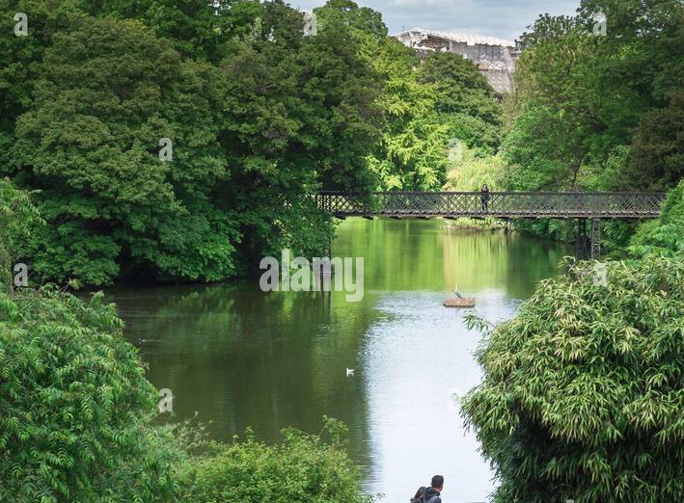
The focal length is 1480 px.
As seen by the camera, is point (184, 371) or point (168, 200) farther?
point (168, 200)

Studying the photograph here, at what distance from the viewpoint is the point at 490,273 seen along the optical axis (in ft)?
235

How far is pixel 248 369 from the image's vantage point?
42.1 m

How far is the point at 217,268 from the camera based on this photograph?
62.7 meters

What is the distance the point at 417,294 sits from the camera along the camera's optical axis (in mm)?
61936

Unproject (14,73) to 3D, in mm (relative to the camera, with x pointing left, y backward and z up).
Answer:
(13191, -59922, 7172)

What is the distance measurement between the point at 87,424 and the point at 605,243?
58639mm

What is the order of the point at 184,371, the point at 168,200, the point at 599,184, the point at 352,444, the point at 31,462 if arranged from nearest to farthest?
the point at 31,462
the point at 352,444
the point at 184,371
the point at 168,200
the point at 599,184

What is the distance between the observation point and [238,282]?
64865 mm

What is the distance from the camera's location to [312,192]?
213 ft

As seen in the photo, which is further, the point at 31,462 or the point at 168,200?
the point at 168,200

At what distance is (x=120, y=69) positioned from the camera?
58259 millimetres

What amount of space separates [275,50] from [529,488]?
43542mm

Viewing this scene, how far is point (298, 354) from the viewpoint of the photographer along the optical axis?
45322 mm

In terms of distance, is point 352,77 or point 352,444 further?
point 352,77

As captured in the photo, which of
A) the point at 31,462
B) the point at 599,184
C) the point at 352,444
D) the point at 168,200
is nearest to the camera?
the point at 31,462

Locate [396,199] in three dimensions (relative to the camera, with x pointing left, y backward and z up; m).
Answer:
(-2.56, -69.50, 2.40)

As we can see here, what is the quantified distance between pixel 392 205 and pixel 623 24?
14.8m

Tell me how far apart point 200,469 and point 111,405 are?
7.40 meters

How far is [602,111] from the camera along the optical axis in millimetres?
76455

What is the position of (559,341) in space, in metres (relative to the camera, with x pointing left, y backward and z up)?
(-3.17, -21.67, -1.32)

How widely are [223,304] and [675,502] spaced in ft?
120

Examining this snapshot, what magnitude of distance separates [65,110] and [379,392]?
23734 millimetres
